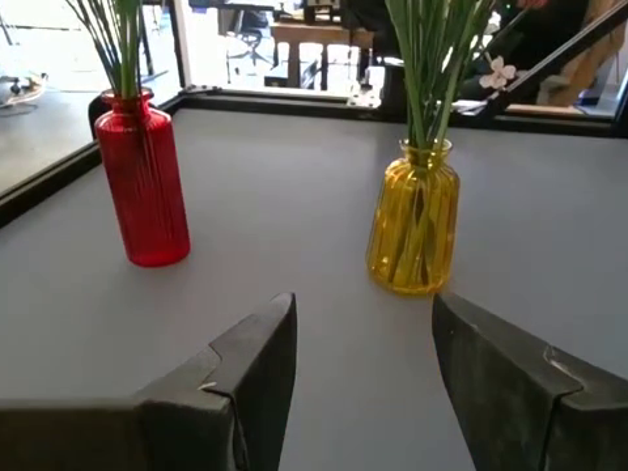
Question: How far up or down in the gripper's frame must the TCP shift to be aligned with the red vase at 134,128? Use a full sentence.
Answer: The up/down move of the end effector in its own frame that lines it up with the red vase at 134,128 is 27mm up.

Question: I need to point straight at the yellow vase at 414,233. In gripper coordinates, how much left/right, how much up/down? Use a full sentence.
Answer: In the end effector's frame, pointing the fingers straight at the yellow vase at 414,233 calls for a shift of 52mm to the right and 44mm down.

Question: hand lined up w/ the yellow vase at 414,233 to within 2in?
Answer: no

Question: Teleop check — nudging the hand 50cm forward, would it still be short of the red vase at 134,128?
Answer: no

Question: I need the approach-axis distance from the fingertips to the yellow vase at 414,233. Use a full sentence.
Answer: To be level with the yellow vase at 414,233, the gripper must still advance 190mm.

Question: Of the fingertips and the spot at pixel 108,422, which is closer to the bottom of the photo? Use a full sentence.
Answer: The spot at pixel 108,422 is closer to the bottom edge than the fingertips.

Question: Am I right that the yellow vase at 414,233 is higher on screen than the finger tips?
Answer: Yes.

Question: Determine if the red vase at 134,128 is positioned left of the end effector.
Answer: yes

